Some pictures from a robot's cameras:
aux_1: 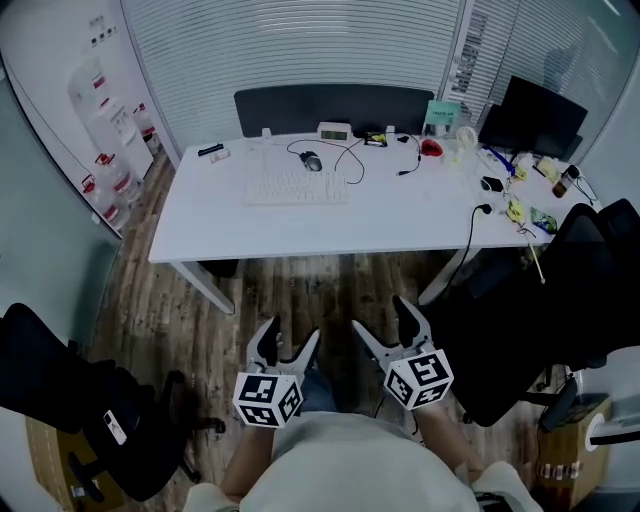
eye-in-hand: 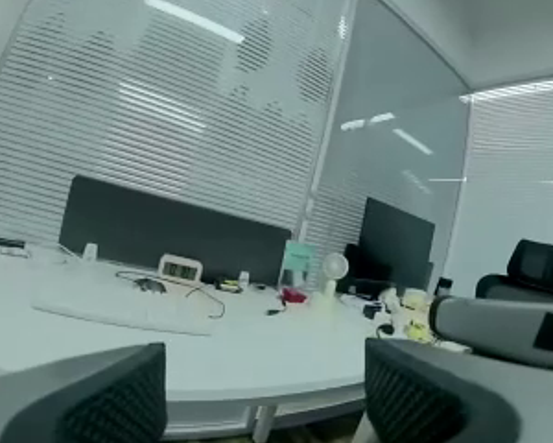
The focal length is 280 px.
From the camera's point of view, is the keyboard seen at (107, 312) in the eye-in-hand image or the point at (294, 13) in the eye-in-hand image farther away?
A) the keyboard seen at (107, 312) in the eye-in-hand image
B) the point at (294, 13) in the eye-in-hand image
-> B
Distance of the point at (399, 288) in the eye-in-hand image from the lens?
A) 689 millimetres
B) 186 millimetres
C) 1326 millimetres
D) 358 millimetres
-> C
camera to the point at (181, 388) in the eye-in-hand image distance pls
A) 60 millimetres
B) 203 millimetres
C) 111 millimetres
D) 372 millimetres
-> D
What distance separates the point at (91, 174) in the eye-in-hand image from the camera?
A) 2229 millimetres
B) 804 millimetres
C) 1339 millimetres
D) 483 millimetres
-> B
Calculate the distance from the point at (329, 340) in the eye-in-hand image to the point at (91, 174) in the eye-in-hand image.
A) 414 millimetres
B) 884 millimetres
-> B
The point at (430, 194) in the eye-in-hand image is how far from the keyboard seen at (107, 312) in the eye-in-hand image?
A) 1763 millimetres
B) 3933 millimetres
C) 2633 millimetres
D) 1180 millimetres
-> A
